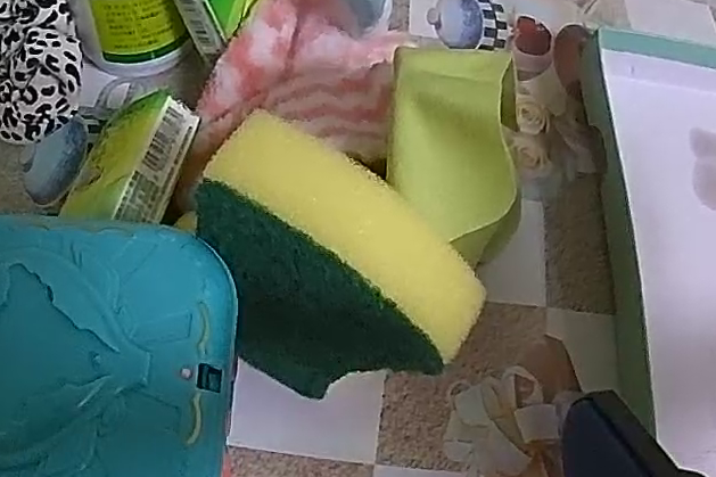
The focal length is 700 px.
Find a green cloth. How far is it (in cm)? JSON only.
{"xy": [453, 142], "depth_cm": 18.2}
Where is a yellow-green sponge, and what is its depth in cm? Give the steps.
Pixel: (334, 251)
Endpoints: (194, 190), (449, 360)
Apparent size = √((449 − 194)² + (360 − 190)²) = 306 px
Actual size ≈ 7.6 cm
Distance from the camera = focal length × actual size ÷ apparent size = 700 × 7.6 ÷ 306 = 17.4 cm
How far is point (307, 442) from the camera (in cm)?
23.1
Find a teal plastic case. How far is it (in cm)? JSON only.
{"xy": [72, 381], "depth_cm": 15.2}
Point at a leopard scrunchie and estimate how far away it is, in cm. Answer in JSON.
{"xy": [15, 46], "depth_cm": 28.6}
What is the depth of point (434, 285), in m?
0.166
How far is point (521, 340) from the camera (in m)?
0.249
